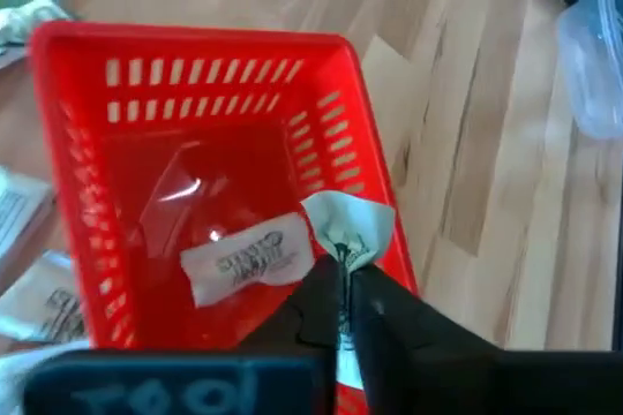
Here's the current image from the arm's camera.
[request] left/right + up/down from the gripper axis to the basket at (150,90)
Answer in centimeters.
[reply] 7.1 cm left, then 5.0 cm up.
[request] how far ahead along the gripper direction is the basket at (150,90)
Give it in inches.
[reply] 1.9 in.
